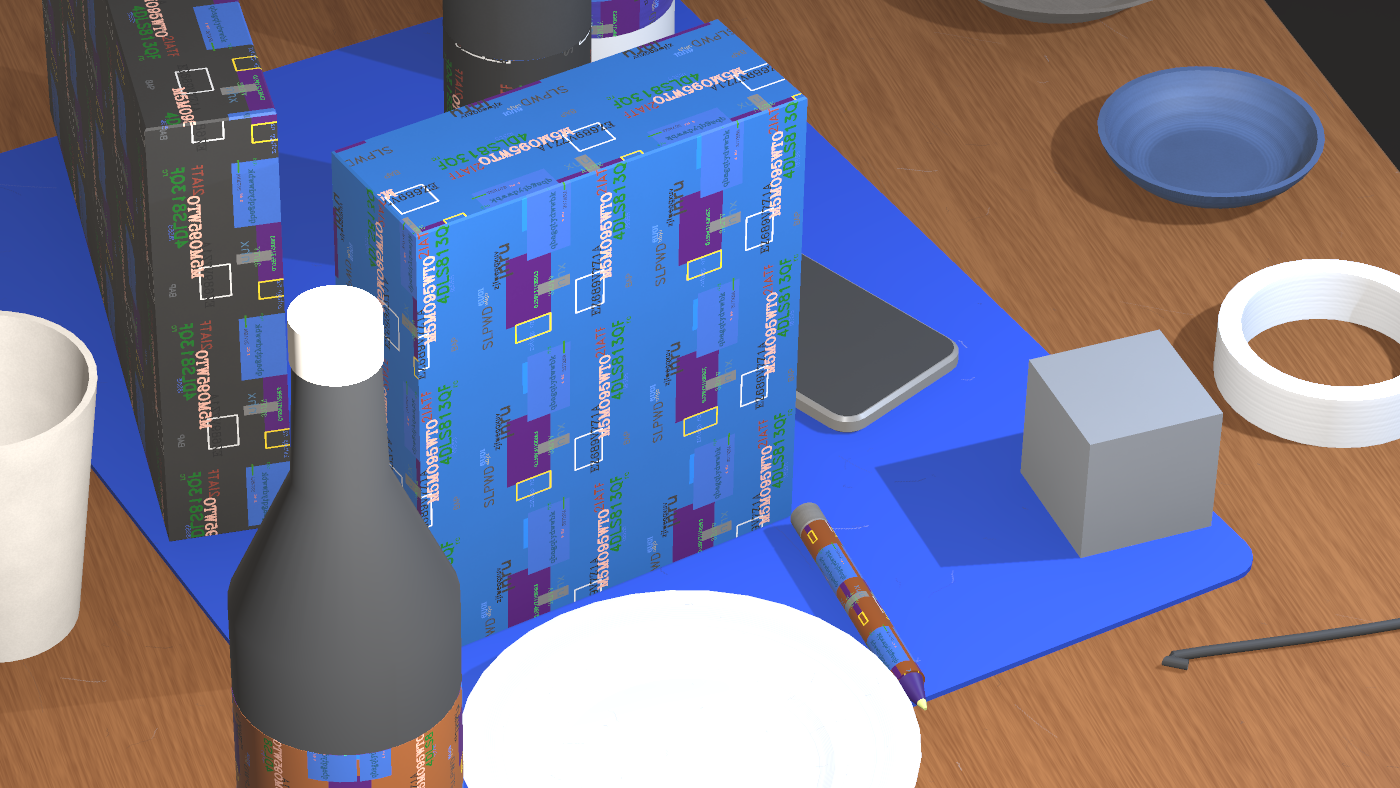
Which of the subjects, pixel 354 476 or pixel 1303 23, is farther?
pixel 1303 23

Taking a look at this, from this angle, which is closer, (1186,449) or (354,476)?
(354,476)

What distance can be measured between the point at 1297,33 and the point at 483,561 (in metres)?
1.697

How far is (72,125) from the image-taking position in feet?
6.817

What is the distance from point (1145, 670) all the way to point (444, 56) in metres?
0.386

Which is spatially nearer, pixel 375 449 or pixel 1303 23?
pixel 375 449

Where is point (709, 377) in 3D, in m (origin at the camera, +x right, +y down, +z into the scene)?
(0.004, -0.006, 1.890)

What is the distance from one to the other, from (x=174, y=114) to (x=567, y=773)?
280 millimetres

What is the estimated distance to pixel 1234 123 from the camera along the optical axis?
2.170 m

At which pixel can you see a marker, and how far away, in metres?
(858, 599), 1.903 metres

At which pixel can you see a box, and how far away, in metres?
(182, 240), 1.854 metres

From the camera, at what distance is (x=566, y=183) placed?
1792mm

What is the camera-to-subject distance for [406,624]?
5.282 feet

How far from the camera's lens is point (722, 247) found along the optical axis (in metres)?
1.855

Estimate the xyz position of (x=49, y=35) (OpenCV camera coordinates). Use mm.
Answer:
(-275, -151, 2119)

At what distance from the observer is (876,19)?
2.239m

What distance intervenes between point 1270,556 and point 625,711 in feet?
0.885

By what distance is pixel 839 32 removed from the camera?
223.0 centimetres

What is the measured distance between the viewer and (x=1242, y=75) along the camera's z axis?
217.1 cm
